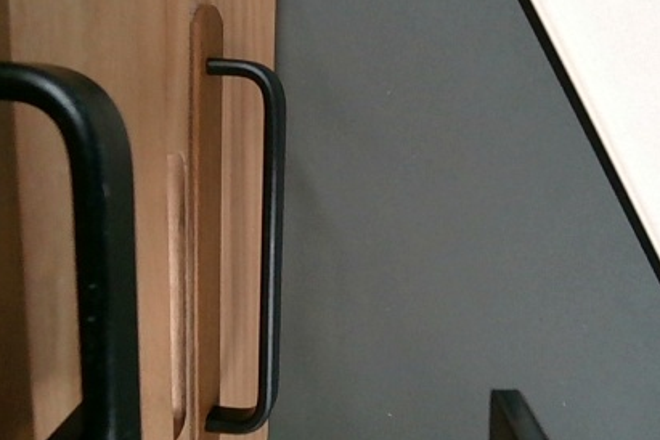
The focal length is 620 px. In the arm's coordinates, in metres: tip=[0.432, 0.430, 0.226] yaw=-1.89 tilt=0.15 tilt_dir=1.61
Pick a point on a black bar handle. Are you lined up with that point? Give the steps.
Black bar handle: pixel (84, 113)
Spot straight below the gripper: (379, 204)
Gap right in the image ≈ -0.030 m
Gap up in the image ≈ 0.075 m
Image right, in the arm's axes = (cos(yaw), sin(yaw)) = (cos(-1.89), sin(-1.89)) = (-0.314, -0.949)
Image up, in the arm's axes = (-sin(yaw), cos(yaw)) = (0.949, -0.314)
Move = gap right × image right + gap up × image up = -0.030 × (-0.314, -0.949) + 0.075 × (0.949, -0.314) = (0.081, 0.005) m
Target = tip + move = (0.432, 0.430) + (0.081, 0.005) = (0.513, 0.435) m
Distance to move = √(0.081² + 0.005²) = 0.081 m
Lined up (within 0.02 m)? 0.081 ≥ 0.02, so no
